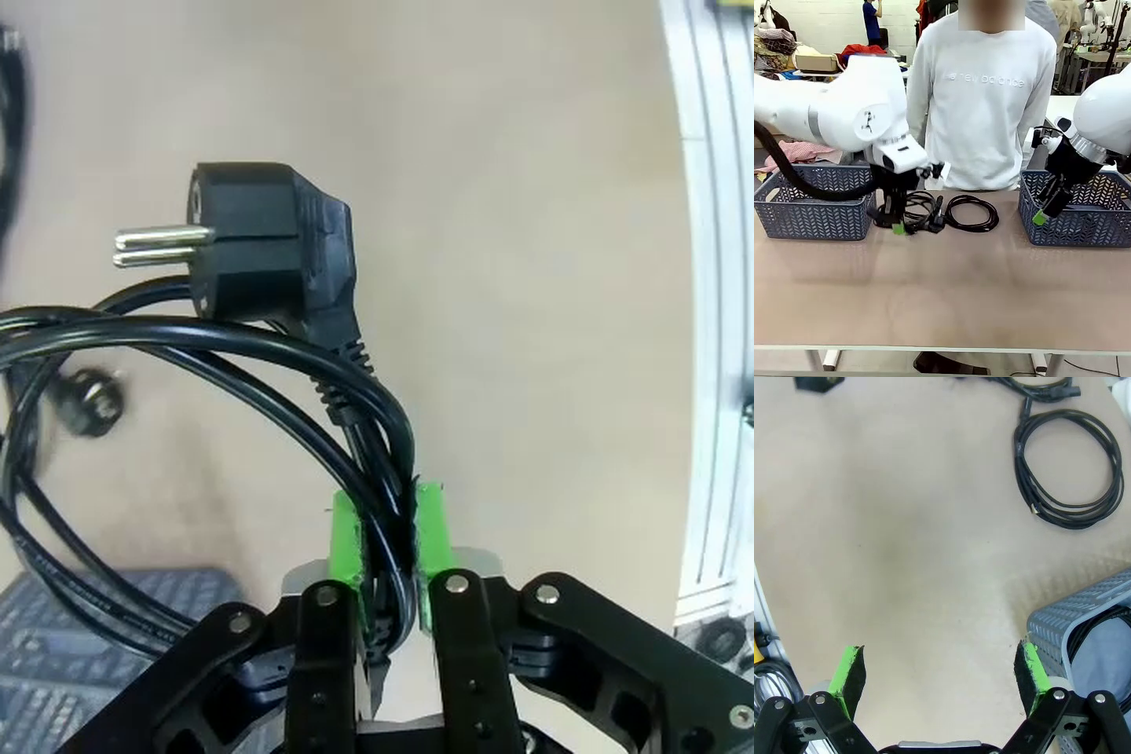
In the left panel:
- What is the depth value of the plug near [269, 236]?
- It's roughly 11.3 centimeters from the lens.
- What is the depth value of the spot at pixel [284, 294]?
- It's roughly 11.8 centimeters from the lens.
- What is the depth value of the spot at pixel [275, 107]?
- It's roughly 26.6 centimeters from the lens.
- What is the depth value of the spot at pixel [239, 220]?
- It's roughly 11.0 centimeters from the lens.
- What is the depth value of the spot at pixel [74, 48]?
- It's roughly 25.0 centimeters from the lens.
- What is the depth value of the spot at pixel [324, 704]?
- It's roughly 7.8 centimeters from the lens.
